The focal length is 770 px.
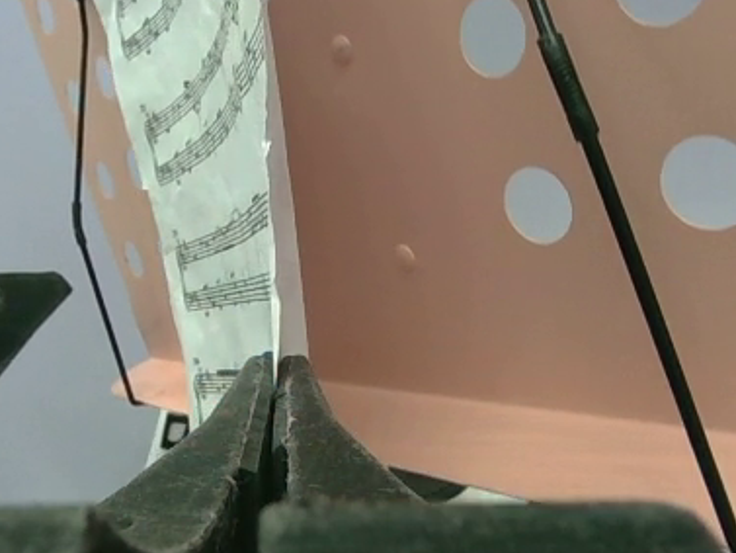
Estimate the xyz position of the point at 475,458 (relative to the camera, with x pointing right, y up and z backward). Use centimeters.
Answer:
(2.9, -4.9, -20.9)

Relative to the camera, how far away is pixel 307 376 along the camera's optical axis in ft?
0.442

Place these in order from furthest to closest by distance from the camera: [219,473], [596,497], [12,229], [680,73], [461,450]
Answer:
[12,229] > [461,450] > [596,497] > [680,73] > [219,473]

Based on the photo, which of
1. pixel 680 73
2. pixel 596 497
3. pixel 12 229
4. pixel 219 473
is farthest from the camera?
pixel 12 229

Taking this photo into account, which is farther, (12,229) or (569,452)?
(12,229)

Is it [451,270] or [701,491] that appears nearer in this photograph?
[701,491]

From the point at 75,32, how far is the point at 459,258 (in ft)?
0.772

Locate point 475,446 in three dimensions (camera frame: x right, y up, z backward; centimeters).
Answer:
(2.9, -4.7, -21.4)

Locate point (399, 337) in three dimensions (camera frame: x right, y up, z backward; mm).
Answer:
(10, -19, -249)

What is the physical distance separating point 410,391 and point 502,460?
2.21 inches

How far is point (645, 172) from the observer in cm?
16.5

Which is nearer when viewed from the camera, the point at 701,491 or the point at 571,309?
the point at 701,491

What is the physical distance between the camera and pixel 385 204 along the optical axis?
230 millimetres

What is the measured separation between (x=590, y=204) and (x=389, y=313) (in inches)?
3.42

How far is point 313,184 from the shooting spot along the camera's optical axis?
253 millimetres

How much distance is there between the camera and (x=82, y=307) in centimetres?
90.2

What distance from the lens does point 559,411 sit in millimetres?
209

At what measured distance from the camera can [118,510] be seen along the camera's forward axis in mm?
76

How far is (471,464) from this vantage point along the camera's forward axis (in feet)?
0.682

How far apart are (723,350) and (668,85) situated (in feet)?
0.188

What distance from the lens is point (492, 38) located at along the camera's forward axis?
0.594 ft

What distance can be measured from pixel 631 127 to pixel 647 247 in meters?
0.026
